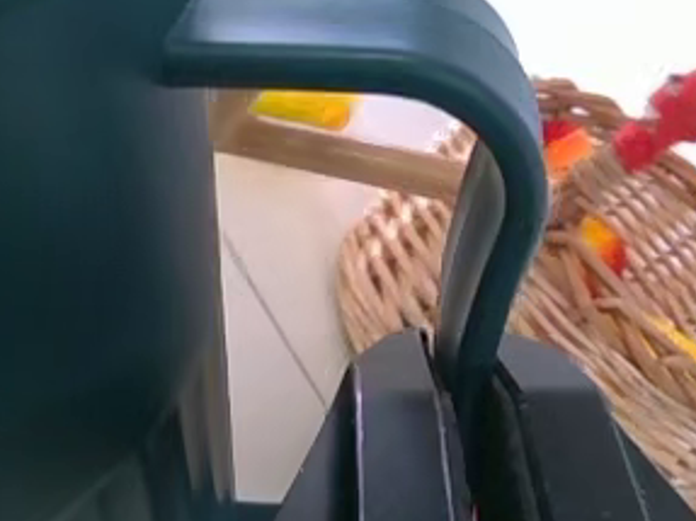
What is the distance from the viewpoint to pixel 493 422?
0.257 feet

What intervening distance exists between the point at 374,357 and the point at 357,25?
0.097 feet

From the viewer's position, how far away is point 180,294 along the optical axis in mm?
80

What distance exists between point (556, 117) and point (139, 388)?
1.066 feet

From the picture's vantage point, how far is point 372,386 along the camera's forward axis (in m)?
0.080

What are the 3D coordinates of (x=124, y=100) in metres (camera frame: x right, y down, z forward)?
(-0.016, -0.011, 0.067)

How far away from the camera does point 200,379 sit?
0.090 m

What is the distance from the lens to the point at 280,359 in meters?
0.350

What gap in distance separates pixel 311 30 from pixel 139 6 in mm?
12

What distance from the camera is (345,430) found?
7.7 centimetres

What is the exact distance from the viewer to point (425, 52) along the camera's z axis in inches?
2.70

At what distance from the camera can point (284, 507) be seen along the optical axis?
2.79 inches

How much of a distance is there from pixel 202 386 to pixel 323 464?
0.022 m

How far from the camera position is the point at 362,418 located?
7.6 cm

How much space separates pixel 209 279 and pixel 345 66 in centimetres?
2.8

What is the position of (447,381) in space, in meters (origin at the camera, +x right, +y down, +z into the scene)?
(0.009, 0.010, 0.083)

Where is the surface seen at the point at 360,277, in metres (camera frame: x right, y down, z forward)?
(0.004, 0.007, 0.359)
